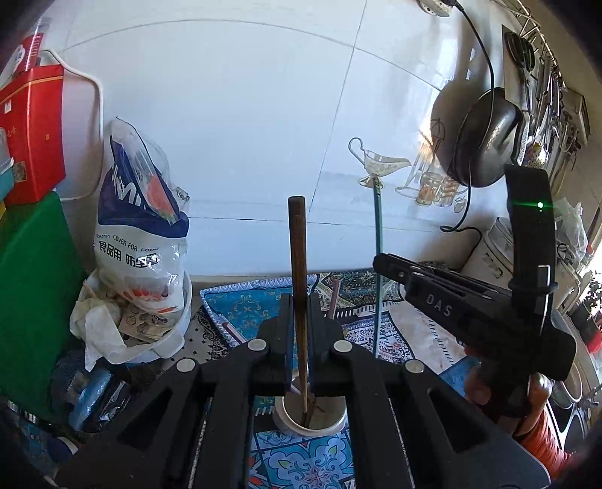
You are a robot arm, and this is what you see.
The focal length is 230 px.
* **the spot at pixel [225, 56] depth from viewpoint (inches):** 8
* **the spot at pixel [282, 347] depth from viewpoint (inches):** 3
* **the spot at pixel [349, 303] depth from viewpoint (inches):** 20
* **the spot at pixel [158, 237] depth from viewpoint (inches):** 8
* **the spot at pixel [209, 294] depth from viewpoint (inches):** 16
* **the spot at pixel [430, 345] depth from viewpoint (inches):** 17
